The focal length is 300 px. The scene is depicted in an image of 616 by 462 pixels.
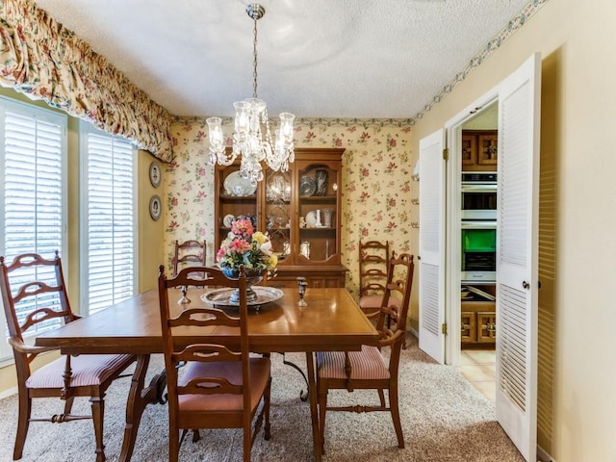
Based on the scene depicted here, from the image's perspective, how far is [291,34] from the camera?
2.01m

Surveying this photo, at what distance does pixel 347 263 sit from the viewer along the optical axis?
12.3ft

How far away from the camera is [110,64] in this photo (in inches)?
95.3

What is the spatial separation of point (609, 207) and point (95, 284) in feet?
11.7

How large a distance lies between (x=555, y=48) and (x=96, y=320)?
9.24 ft

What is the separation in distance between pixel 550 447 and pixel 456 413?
1.78 feet

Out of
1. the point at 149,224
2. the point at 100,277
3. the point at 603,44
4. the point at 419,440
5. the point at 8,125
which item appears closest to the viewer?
the point at 603,44

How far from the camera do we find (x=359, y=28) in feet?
6.42

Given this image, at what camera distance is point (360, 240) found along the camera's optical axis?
12.2 ft

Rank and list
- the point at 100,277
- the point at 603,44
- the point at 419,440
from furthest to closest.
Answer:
1. the point at 100,277
2. the point at 419,440
3. the point at 603,44

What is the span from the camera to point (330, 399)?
2.18m

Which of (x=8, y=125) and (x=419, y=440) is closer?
(x=419, y=440)

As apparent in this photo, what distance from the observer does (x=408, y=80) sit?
268 centimetres

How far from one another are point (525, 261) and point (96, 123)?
120 inches

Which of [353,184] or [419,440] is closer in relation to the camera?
[419,440]

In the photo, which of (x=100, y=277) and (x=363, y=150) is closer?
(x=100, y=277)

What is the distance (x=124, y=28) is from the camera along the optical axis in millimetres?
1979

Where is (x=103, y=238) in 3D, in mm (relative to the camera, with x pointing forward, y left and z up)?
(2760, 1889, -67)

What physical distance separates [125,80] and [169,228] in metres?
1.67

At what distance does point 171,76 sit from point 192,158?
1177mm

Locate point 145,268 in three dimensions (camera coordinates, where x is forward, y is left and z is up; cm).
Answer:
(326, 177, -40)

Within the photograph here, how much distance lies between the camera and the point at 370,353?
1.85m

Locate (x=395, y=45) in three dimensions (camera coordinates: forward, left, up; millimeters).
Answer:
(2146, -626, 1331)
